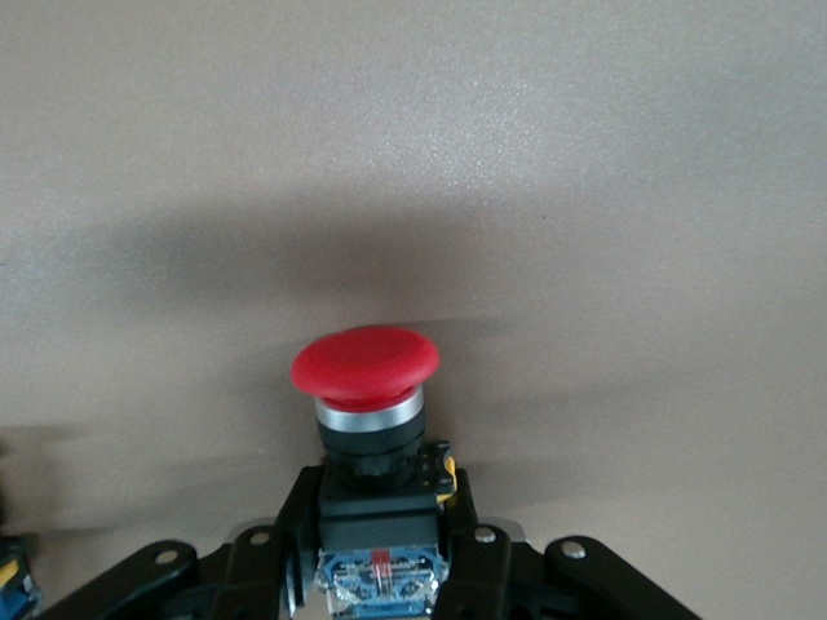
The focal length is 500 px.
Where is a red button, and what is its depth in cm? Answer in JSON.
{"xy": [363, 368], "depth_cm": 12.7}
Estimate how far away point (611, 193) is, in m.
0.14
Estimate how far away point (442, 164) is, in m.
0.14
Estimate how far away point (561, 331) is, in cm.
15.1
